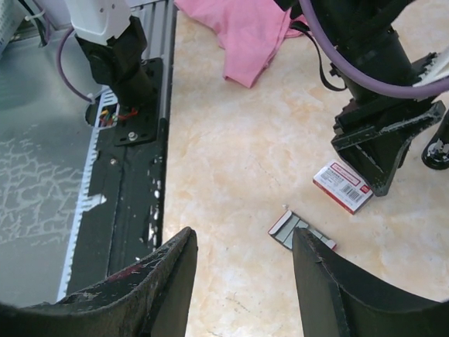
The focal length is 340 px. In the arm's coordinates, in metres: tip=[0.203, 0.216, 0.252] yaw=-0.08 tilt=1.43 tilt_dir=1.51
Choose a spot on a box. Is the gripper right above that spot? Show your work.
Box: pixel (340, 182)
Where the gripper would land: (287, 328)
Error right in the picture ≈ 0.076 m
Error up in the picture ≈ 0.166 m
Picture right, in the arm's axes = (cos(yaw), sin(yaw)) = (cos(-0.08), sin(-0.08)) = (0.997, -0.080)
Picture up, in the arm's axes = (-sin(yaw), cos(yaw)) = (0.080, 0.997)
Move = error right × picture right + error up × picture up = 0.076 × (0.997, -0.080) + 0.166 × (0.080, 0.997) = (0.089, 0.159) m
New position = tip + move = (0.203, 0.216) + (0.089, 0.159) = (0.292, 0.375) m
Length of the move = √(0.089² + 0.159²) = 0.182 m
Lined up (within 0.02 m)? 0.182 ≥ 0.02, so no
